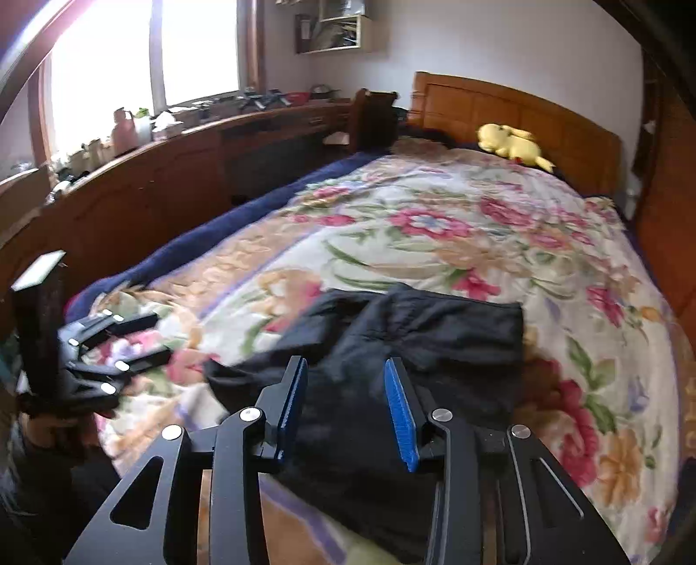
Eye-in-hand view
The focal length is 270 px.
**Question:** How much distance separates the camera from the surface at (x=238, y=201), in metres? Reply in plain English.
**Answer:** Measured from the camera, the surface at (x=238, y=201) is 1.235 metres away.

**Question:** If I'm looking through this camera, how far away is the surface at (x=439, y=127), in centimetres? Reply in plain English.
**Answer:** The distance between the lens and the surface at (x=439, y=127) is 146.0 centimetres.

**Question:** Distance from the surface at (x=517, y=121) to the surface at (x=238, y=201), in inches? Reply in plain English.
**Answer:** The surface at (x=238, y=201) and the surface at (x=517, y=121) sit about 66.2 inches from each other.

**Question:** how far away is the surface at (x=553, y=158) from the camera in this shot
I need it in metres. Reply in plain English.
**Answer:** The z-distance from the camera to the surface at (x=553, y=158) is 1.159 metres.

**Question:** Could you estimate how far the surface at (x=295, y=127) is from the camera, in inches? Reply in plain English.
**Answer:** Along the camera's viewing axis, the surface at (x=295, y=127) is 52.4 inches out.

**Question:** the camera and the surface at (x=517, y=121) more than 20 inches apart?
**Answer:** yes

